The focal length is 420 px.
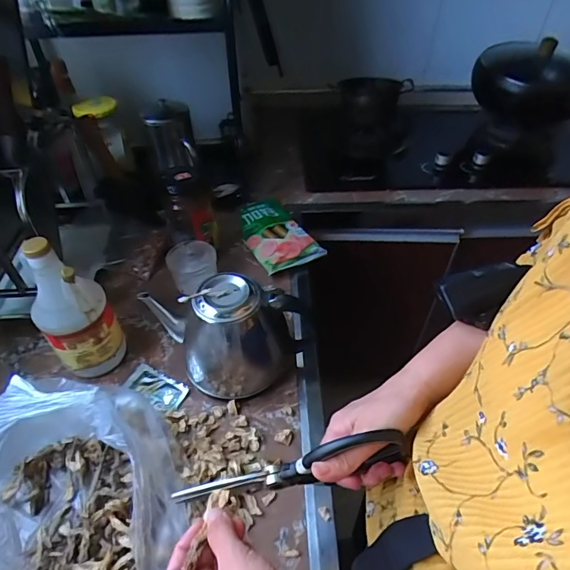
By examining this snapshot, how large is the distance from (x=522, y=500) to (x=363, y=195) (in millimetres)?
755

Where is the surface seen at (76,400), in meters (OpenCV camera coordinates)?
(-0.177, 0.098, 0.352)

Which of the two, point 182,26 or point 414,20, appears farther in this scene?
point 414,20

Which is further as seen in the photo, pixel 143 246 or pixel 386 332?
pixel 386 332

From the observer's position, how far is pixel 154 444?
0.482 m

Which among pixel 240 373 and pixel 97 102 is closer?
pixel 240 373

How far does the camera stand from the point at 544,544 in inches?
7.36

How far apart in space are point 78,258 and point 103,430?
1.549ft

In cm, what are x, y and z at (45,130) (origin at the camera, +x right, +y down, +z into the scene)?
(-37.2, -24.0, 64.7)

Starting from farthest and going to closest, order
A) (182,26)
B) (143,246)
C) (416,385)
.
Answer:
(143,246), (182,26), (416,385)

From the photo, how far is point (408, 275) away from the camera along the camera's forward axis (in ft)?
3.322

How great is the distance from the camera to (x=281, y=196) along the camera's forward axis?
90.3 cm

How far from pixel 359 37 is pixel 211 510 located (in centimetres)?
129.0

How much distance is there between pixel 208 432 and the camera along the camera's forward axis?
0.533 meters

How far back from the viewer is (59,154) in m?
0.703

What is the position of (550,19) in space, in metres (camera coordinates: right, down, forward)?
(0.711, -0.711, 1.115)

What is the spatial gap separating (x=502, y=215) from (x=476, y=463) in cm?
79.0

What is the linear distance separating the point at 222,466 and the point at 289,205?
21.79 inches

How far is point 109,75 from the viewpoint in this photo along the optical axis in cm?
76.0

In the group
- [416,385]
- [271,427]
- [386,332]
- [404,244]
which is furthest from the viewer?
[386,332]

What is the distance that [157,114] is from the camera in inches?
30.71

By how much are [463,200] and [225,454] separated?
2.388 ft

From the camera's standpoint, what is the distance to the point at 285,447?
517 mm
